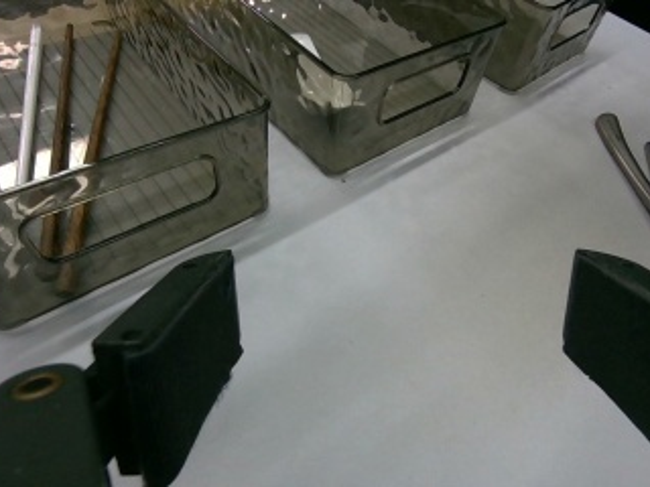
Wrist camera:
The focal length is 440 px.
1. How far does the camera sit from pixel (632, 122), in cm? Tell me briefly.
Approximately 36.9 centimetres.
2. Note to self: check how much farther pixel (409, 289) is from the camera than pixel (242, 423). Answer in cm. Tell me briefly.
4.7 centimetres farther.
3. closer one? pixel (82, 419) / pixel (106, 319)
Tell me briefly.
That would be pixel (82, 419).
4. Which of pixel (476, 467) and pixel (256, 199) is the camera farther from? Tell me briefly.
The farther one is pixel (256, 199).
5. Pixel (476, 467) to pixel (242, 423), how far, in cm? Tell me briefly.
Best guess: 10.7 centimetres.
